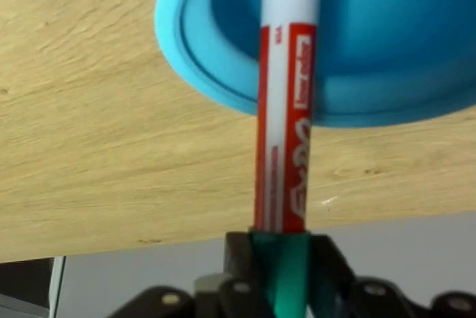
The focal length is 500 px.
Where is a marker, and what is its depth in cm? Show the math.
Position in the image: (285, 142)
Edge pixels: (257, 101), (312, 104)
Span in the image = sqrt((312 - 257)^2 + (104 - 101)^2) = 55 px
Real span: about 1.7 cm
Depth = focal length * real span / span in the image = 500 * 1.7 / 55 = 15.5 cm
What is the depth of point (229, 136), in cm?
32.1
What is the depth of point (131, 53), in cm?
25.6
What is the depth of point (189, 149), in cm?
33.9
